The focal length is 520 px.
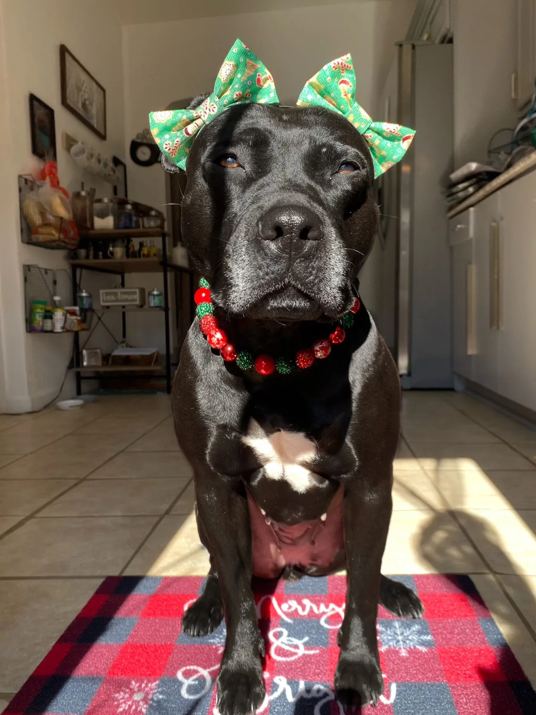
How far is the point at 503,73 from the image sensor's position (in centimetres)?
359

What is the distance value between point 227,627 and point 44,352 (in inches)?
124

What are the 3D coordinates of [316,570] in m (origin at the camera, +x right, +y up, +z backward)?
(0.12, -0.51, -1.26)

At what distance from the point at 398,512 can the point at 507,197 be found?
1.96 metres

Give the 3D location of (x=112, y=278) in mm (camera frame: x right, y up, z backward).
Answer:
(-1469, 742, -4939)

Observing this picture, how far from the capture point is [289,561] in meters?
1.23

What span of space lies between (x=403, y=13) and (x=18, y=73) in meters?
3.76

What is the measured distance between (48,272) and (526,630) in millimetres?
3601

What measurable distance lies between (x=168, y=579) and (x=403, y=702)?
0.64 meters

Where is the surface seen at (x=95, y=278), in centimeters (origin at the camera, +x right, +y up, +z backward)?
(-153, 70, -463)

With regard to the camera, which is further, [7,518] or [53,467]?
[53,467]

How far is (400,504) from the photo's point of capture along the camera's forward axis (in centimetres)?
177

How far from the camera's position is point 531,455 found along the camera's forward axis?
224cm

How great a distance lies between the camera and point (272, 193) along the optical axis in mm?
837

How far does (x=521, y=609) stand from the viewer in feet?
3.75

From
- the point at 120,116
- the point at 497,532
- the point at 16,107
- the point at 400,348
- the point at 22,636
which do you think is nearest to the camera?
the point at 22,636

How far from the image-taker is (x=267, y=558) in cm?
120

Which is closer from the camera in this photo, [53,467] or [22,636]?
[22,636]

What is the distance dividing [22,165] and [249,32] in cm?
325

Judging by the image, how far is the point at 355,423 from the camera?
90 cm

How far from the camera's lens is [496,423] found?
112 inches

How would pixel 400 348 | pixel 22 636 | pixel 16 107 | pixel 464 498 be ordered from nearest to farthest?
pixel 22 636 → pixel 464 498 → pixel 16 107 → pixel 400 348
